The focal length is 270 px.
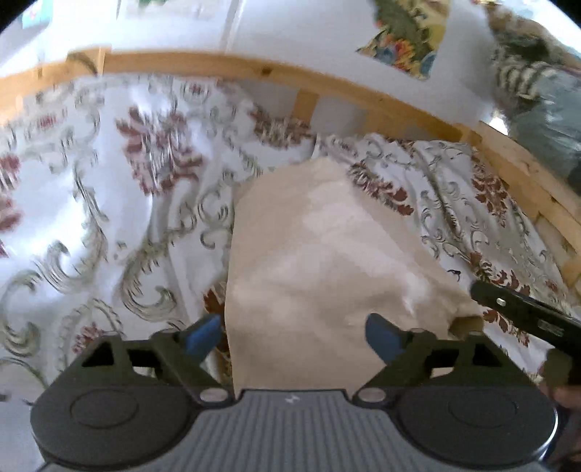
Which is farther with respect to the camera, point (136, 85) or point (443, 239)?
point (443, 239)

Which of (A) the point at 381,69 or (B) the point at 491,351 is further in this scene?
(A) the point at 381,69

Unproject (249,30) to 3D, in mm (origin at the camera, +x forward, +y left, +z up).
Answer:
(461, 101, 511)

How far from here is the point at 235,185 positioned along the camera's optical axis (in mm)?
389

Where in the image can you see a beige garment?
(320,261)

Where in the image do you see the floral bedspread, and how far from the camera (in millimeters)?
[109, 203], 248 millimeters

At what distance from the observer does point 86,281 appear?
19.3 centimetres

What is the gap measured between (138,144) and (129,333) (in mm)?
249

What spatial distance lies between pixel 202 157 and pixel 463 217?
50.4 centimetres

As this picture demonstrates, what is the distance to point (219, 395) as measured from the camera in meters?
0.059

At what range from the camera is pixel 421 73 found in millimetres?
579

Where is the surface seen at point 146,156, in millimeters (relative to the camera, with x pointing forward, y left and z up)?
(302, 193, 126)

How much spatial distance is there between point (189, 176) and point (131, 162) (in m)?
0.093

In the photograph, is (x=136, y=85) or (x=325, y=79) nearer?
(x=136, y=85)

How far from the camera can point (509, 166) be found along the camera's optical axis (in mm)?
542

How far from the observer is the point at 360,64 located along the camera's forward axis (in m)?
0.554

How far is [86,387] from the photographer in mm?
50

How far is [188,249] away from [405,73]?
2.335ft

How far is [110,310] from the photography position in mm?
188
